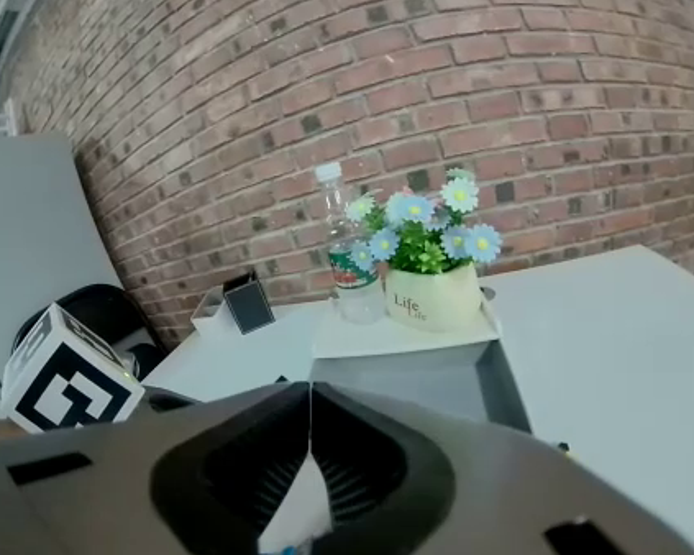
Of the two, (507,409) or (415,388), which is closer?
(507,409)

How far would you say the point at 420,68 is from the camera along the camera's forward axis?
386mm

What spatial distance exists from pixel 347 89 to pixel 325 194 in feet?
0.956

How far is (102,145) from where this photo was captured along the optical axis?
513 mm

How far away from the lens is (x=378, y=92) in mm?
418

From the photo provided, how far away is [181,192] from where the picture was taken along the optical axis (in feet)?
1.836

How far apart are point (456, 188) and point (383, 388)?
264 millimetres

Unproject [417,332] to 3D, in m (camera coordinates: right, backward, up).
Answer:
(0.093, -0.320, -0.072)

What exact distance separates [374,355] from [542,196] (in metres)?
0.494

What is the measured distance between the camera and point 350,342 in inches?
13.31

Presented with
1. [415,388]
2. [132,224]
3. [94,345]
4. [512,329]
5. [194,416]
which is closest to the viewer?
[194,416]

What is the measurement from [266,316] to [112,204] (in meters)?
0.691

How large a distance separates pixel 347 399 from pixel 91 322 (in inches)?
32.64

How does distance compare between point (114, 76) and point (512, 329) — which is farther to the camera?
point (114, 76)

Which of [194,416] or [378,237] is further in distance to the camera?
[378,237]

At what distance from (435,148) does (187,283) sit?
0.776 m

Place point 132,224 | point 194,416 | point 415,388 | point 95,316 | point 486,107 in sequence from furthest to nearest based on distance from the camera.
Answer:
point 132,224 > point 95,316 > point 486,107 > point 415,388 > point 194,416

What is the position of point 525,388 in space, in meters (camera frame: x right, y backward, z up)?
(0.227, -0.270, -0.140)

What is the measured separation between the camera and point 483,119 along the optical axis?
413 millimetres

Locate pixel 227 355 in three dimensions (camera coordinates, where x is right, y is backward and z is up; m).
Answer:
(-0.260, -0.496, -0.175)

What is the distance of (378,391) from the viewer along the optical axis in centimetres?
32.4

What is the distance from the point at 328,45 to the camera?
380mm

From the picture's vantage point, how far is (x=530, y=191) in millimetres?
458
